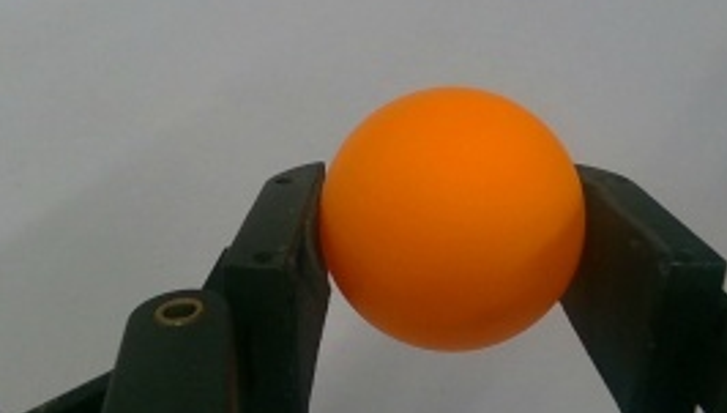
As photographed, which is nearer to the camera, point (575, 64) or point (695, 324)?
point (695, 324)

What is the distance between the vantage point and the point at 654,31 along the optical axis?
244mm

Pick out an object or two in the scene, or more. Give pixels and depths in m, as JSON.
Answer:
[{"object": "orange ball", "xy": [452, 214], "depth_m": 0.081}]

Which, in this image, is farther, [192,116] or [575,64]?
[575,64]

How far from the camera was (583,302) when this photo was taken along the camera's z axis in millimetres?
95

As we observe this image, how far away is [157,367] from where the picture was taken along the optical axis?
0.208 feet

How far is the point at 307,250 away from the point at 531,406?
12.0 cm

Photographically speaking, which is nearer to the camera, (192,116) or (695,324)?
(695,324)

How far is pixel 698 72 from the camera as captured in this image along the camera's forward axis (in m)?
0.240

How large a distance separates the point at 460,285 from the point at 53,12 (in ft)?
0.595

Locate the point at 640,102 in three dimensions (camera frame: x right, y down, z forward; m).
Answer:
(0.109, -0.041, 0.229)

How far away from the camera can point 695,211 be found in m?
0.215

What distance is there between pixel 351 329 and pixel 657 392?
108 mm

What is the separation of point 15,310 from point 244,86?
0.095 m

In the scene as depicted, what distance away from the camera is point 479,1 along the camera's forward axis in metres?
0.233

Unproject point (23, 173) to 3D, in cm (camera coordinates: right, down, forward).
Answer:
(-10.0, -1.0, 17.7)

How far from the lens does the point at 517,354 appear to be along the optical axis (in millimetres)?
182

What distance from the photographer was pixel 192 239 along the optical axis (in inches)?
7.02
